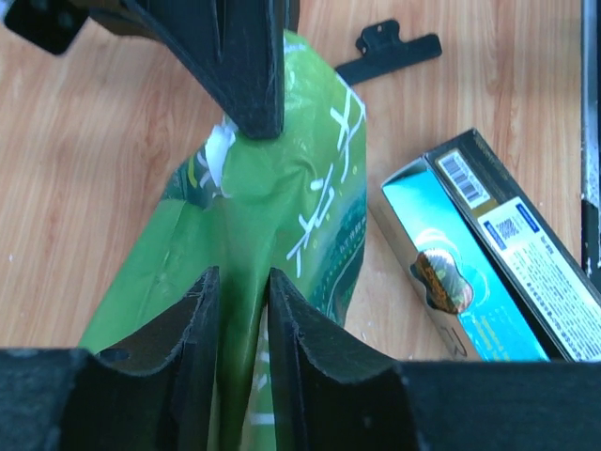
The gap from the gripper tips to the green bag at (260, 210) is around 2.5cm.
